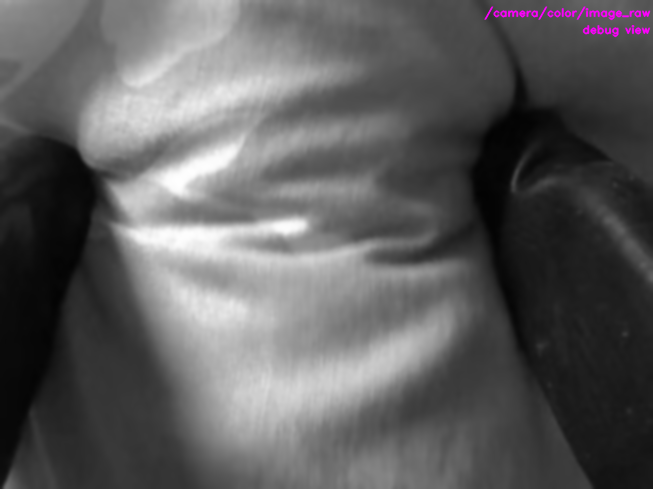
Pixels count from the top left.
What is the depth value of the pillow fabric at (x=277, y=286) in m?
about 0.073m
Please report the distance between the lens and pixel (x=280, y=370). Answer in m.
about 0.071m
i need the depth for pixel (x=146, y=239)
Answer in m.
about 0.078m
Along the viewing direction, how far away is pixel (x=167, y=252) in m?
about 0.077m
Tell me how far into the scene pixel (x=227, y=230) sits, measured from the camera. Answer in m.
about 0.075m
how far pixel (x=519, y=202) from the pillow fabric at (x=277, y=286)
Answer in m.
about 0.032m
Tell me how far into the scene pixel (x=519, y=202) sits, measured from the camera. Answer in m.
about 0.077m
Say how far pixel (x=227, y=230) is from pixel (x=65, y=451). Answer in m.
about 0.036m
